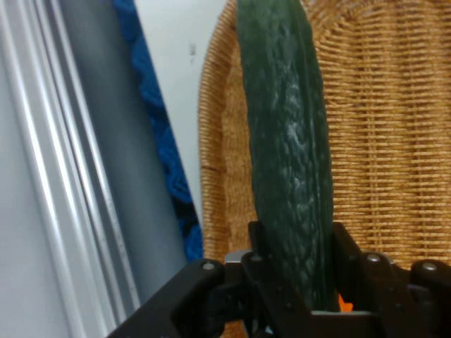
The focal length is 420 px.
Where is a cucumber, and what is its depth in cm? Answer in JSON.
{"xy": [290, 153], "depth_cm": 15.3}
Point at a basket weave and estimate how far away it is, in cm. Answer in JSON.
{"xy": [384, 51], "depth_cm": 31.0}
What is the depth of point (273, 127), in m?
0.15
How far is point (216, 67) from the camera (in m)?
0.29
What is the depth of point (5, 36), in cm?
51.9
